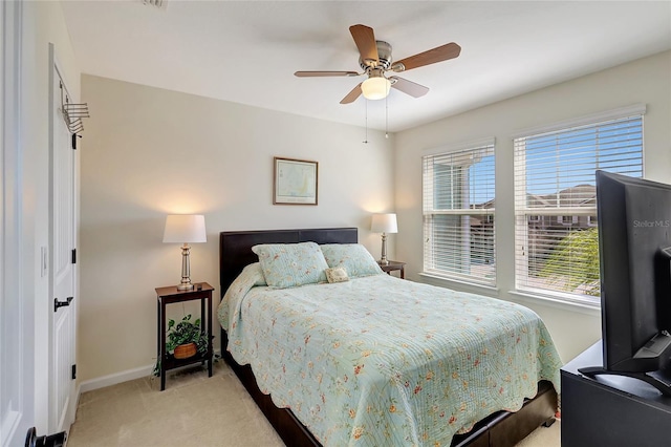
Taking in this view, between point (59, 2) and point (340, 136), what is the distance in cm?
276

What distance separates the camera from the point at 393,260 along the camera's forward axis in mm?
4496

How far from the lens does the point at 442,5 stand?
180cm

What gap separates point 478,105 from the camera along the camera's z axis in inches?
133

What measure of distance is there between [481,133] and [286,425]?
10.7 ft

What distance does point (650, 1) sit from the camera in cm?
175

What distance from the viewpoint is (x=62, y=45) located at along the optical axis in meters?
1.84

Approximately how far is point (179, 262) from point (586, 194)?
3.67 metres

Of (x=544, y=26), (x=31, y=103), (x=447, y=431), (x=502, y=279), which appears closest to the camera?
(x=31, y=103)

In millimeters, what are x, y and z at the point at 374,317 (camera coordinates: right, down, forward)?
(251, 598, 2008)

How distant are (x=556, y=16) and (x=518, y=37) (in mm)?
235

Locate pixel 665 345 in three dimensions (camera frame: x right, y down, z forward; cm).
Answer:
(105, 39, 101)

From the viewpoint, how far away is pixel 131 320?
2.77 m

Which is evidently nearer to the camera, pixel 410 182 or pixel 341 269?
pixel 341 269

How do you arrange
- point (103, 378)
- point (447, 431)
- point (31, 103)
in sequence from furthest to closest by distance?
point (103, 378)
point (447, 431)
point (31, 103)

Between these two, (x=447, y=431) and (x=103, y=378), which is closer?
(x=447, y=431)

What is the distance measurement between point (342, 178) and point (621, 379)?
327 centimetres

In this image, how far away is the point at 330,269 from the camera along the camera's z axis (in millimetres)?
3086

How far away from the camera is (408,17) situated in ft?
6.20

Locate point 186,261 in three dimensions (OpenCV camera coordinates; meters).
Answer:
(-1.33, 0.34, 2.80)

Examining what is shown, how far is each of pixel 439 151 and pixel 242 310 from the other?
2.90 m

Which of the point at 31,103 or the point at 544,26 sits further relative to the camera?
the point at 544,26

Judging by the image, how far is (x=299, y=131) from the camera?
367 centimetres
